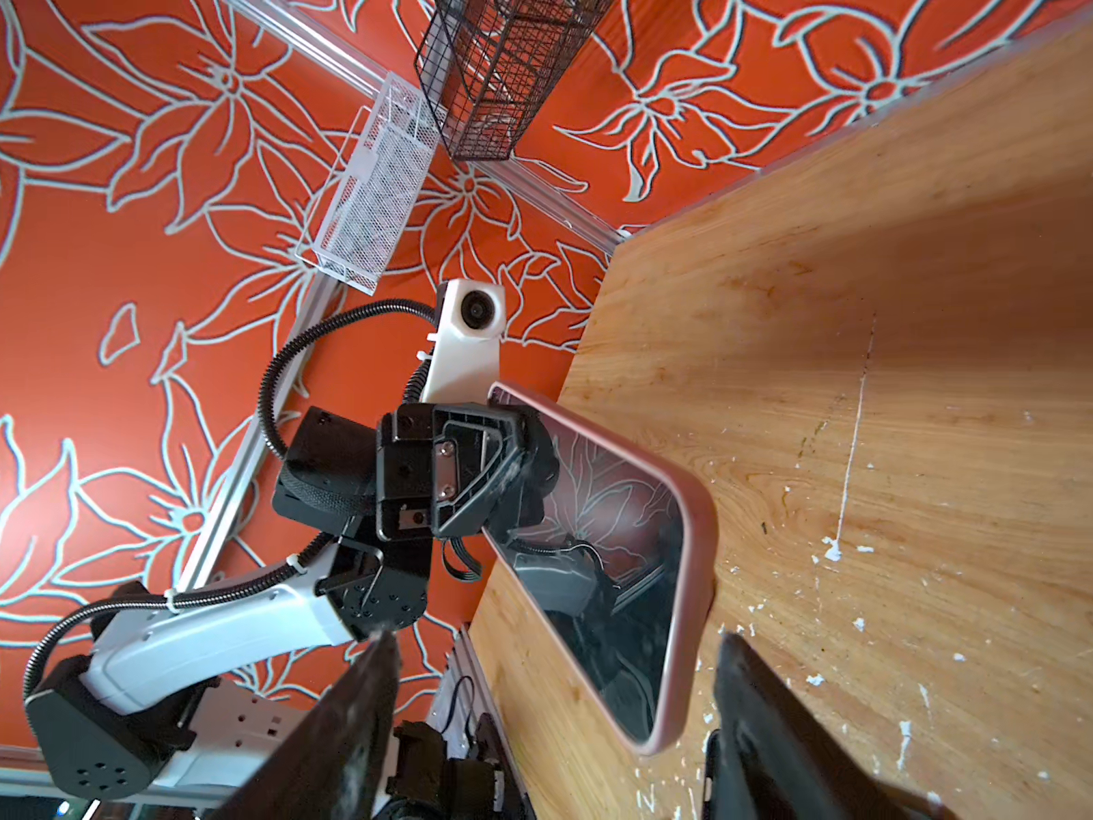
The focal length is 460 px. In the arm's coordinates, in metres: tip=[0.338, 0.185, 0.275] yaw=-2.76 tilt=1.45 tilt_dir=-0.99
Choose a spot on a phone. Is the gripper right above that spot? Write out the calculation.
Phone: at (605, 527)
Going straight down, the gripper lands at: (686, 696)
Offset right in the image ≈ -0.007 m
Offset up in the image ≈ 0.043 m
Image right, in the arm's axes = (cos(yaw), sin(yaw)) = (cos(-2.76), sin(-2.76)) = (-0.928, -0.372)
Image up, in the arm's axes = (-sin(yaw), cos(yaw)) = (0.372, -0.928)
Move = offset right · image right + offset up · image up = -0.007 · (-0.928, -0.372) + 0.043 · (0.372, -0.928) = (0.022, -0.037) m
Goal = tip + move = (0.338, 0.185) + (0.022, -0.037) = (0.360, 0.148) m
Length of the move = √(0.022² + (-0.037)²) = 0.043 m
Lined up (within 0.02 m)? 0.043 ≥ 0.02, so no
